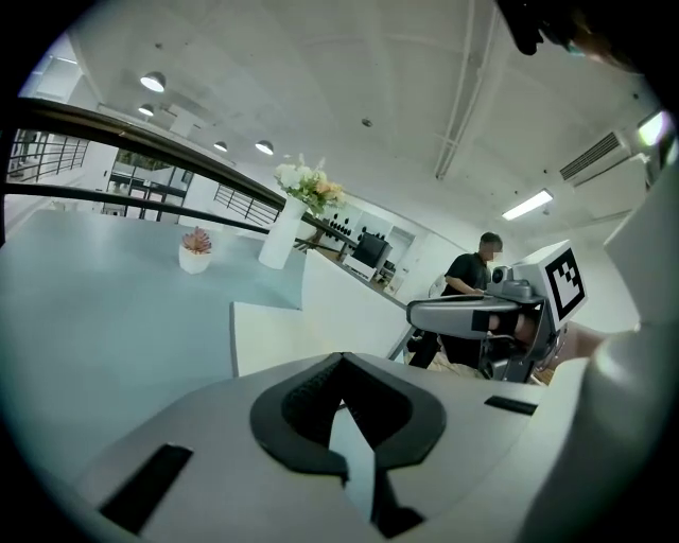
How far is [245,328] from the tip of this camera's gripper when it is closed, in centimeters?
17.9

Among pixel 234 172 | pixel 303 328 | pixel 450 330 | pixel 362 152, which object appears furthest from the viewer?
pixel 362 152

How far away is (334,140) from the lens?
12.106 feet

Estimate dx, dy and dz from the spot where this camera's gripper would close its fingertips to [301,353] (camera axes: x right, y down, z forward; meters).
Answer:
(-0.063, 0.068, 0.113)

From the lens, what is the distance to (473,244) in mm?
2949

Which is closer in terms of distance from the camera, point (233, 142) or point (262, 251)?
point (262, 251)

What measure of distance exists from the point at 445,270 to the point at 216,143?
24.336ft

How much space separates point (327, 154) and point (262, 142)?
176.7 centimetres

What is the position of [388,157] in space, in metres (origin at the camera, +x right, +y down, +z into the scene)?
(1.258, -2.918, 3.414)

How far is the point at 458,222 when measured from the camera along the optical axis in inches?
119.59

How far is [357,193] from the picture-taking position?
3742mm

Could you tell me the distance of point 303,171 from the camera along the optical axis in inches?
16.06

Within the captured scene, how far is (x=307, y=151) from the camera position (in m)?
3.955

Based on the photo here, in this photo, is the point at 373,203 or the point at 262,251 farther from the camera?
the point at 373,203

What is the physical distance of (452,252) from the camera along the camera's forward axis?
315.3 cm

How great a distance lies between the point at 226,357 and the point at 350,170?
4.532m

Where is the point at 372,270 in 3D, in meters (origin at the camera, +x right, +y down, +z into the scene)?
(0.363, -0.025, 1.676)

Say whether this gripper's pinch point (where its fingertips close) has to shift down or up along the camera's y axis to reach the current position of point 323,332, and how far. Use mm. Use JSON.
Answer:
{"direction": "down", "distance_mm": 59}

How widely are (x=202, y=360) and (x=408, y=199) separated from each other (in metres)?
4.119

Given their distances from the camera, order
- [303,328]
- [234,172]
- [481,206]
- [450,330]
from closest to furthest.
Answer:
[450,330] < [303,328] < [234,172] < [481,206]

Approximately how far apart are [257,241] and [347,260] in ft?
3.815

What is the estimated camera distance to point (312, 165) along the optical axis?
13.048 ft

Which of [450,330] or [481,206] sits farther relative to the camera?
[481,206]

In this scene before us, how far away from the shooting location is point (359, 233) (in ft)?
17.521

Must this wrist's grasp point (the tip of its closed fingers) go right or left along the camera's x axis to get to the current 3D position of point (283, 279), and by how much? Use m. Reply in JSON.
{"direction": "left", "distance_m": 0.174}

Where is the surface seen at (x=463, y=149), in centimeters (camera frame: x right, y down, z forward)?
(218.6, -219.3, 196.1)

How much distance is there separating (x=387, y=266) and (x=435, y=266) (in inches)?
57.94
